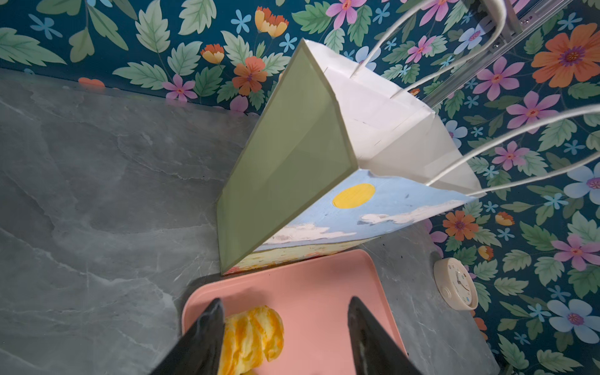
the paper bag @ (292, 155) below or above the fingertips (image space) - above
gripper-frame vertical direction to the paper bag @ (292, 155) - up
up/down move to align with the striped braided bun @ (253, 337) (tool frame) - 0.172 m down
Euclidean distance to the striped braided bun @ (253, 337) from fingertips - 0.197 m
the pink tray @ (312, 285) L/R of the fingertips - right
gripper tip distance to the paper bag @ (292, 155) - 0.103 m
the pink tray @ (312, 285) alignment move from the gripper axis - 0.046 m right, 0.221 m down
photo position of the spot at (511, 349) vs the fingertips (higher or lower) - lower
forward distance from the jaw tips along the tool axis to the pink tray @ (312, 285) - 0.199 m
